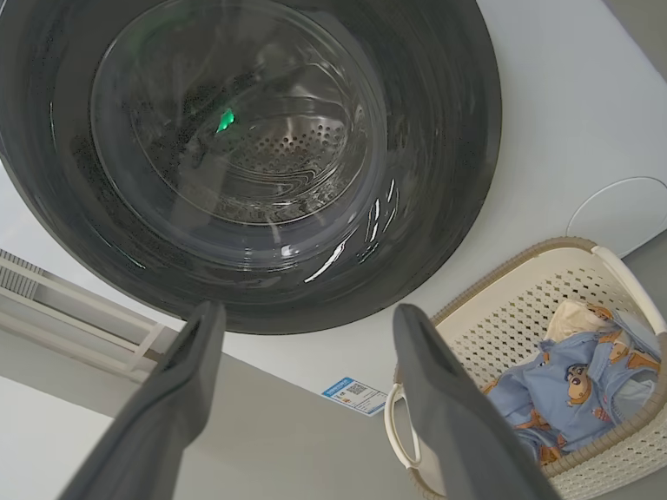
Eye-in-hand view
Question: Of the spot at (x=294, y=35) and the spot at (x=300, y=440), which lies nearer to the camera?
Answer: The spot at (x=294, y=35).

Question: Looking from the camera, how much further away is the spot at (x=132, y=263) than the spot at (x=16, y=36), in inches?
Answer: 6.5 inches.

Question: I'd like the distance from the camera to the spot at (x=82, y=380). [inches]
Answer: 62.3 inches.

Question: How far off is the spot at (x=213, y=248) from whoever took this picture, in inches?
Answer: 20.5 inches.

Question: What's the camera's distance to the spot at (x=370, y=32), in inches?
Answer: 13.3 inches.

